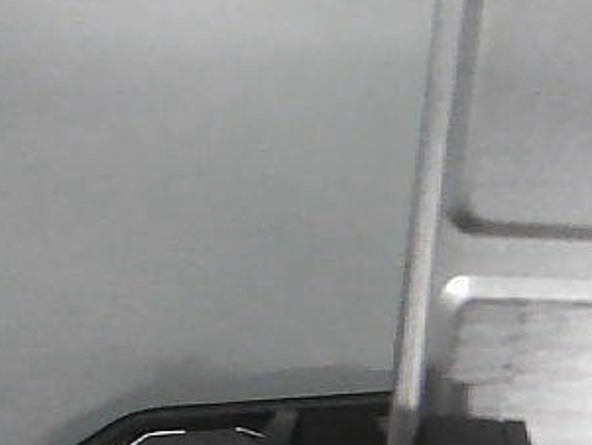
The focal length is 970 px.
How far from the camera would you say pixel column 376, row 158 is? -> Approximately 106.2 centimeters
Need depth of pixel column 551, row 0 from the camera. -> Approximately 15.5 centimeters
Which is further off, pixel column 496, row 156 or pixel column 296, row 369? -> Pixel column 296, row 369
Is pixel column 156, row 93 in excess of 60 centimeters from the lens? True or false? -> True
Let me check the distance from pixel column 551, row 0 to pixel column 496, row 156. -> Approximately 2.6 centimeters
